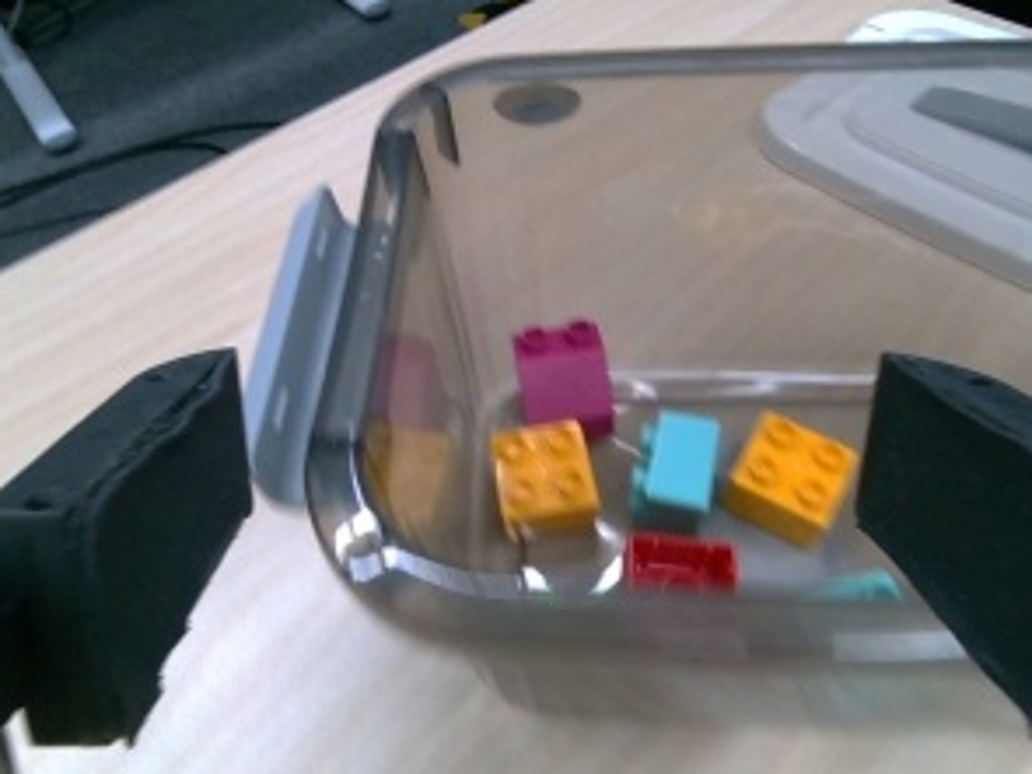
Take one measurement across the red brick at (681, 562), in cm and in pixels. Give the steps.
Physical span ≈ 3.2 cm
Edges: (627, 562), (736, 562)
Span in pixels = 736 − 627 = 109 px
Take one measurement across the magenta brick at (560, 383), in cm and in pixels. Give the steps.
Physical span ≈ 3.1 cm
Edges: (523, 389), (609, 376)
Span in pixels = √((609 − 523)² + (389 − 376)²) = 87 px
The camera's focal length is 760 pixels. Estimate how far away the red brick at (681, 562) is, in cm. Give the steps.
Distance = focal length × physical span / span in pixels = 760 × 3.2 / 109 = 22.3 cm
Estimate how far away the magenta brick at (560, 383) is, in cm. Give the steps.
Distance = focal length × physical span / span in pixels = 760 × 3.1 / 87 = 27.1 cm
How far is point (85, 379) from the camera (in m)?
0.32
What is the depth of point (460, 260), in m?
0.24
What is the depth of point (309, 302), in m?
0.19
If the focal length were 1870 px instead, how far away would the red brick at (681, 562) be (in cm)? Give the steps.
Distance = focal length × physical span / span in pixels = 1870 × 3.2 / 109 = 54.9 cm
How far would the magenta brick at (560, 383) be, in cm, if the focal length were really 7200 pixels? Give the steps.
Distance = focal length × physical span / span in pixels = 7200 × 3.1 / 87 = 256.6 cm
